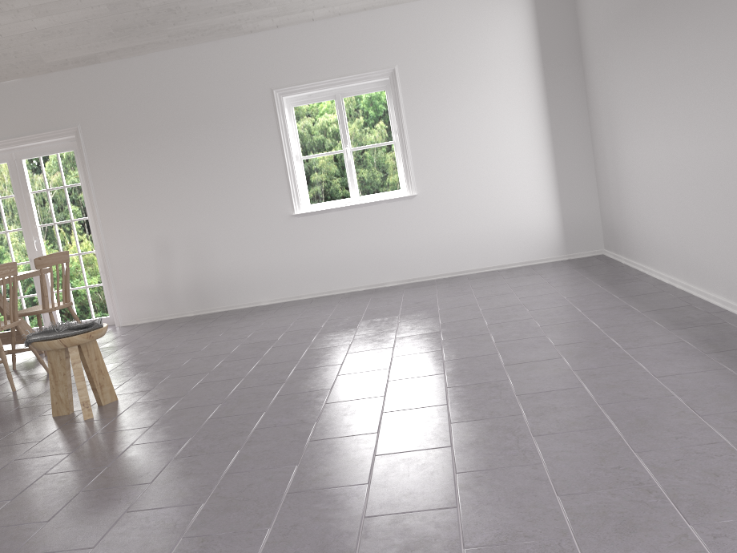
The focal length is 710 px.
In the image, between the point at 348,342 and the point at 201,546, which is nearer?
the point at 201,546

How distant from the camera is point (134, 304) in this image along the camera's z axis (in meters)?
7.34

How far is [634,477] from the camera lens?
2.24 metres

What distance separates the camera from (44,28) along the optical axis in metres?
6.57

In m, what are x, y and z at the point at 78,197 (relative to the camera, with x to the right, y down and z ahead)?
(-3.05, -0.83, 7.44)

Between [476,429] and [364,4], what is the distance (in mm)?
4978

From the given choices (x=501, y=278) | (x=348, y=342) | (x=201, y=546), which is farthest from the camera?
(x=501, y=278)

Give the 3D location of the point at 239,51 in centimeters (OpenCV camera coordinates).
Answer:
(-125, -218, 689)

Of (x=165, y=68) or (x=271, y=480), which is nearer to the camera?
(x=271, y=480)

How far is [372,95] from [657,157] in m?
3.04

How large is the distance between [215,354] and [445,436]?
8.94 feet

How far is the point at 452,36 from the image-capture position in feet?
22.0

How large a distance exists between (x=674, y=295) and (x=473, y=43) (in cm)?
325

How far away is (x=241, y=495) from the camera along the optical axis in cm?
258

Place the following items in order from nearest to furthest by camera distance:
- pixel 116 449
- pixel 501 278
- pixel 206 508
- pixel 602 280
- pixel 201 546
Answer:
1. pixel 201 546
2. pixel 206 508
3. pixel 116 449
4. pixel 602 280
5. pixel 501 278

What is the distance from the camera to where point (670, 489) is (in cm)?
213

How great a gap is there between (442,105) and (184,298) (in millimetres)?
3234

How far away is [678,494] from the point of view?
2089 mm

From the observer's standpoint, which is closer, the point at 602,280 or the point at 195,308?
the point at 602,280

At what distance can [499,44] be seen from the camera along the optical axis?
6694mm

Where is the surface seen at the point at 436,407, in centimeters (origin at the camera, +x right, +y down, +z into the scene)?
(31, 59, 320)

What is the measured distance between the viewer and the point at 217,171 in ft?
23.2

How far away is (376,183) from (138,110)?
2481 mm
